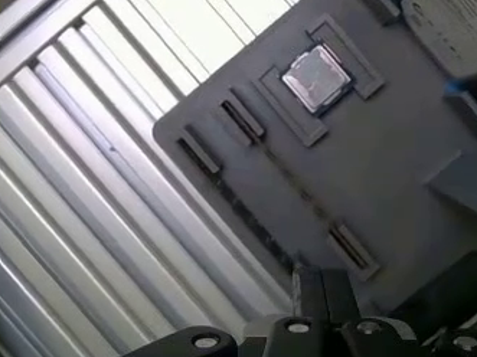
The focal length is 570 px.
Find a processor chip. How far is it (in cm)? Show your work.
Position in the image: (317, 81)
Edge pixels: (298, 57), (336, 100)
Size in the image = √((336 − 298)² + (100 − 57)²) = 57 px
Real size ≈ 3.6 cm
Depth = focal length × real size / size in the image = 570 × 3.6 / 57 = 36.0 cm
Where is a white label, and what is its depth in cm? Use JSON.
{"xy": [448, 13], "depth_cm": 29.2}
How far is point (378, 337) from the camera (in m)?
0.12
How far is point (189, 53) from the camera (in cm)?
37.5
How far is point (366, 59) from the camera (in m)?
0.36
